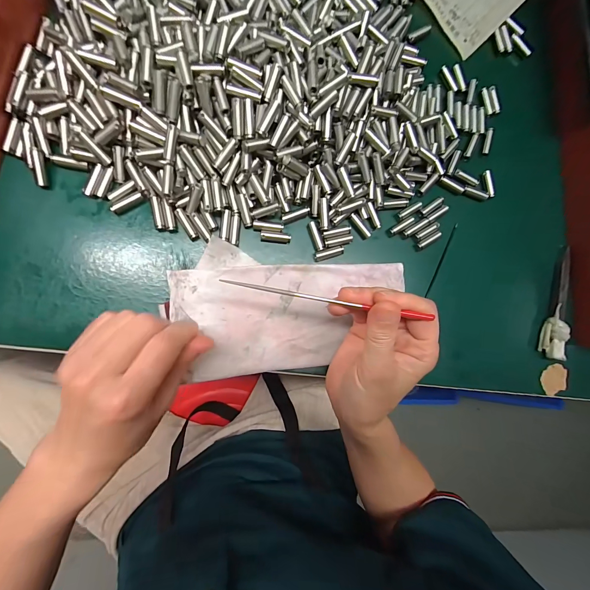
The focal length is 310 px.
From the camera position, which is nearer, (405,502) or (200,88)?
(200,88)

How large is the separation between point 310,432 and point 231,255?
295 mm

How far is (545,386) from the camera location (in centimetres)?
28.8

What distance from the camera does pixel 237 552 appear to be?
0.210m

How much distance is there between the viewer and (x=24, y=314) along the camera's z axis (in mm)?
231

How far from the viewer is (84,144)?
232 mm

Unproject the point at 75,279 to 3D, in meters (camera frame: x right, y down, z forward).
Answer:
(-0.166, -0.011, 0.239)

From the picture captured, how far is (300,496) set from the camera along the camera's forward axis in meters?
0.310

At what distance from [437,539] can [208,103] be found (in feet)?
1.273

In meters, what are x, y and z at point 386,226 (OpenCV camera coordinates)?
(0.081, -0.060, 0.276)

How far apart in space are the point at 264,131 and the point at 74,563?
0.572m

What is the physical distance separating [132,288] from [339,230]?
0.565ft

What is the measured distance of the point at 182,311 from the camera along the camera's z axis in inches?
9.57

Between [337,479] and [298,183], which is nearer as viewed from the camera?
[298,183]

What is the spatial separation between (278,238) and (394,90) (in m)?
0.151

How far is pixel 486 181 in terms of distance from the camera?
28.6cm

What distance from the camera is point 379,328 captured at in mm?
186

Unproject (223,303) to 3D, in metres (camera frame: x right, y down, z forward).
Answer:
(-0.058, 0.008, 0.250)

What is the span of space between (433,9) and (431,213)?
0.184 meters

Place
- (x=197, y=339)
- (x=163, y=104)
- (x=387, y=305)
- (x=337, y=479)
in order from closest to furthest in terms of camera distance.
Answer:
(x=387, y=305), (x=197, y=339), (x=163, y=104), (x=337, y=479)

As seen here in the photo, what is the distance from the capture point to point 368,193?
262 millimetres

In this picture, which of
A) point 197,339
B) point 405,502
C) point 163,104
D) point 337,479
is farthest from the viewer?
point 337,479

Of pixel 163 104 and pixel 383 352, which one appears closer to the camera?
pixel 383 352
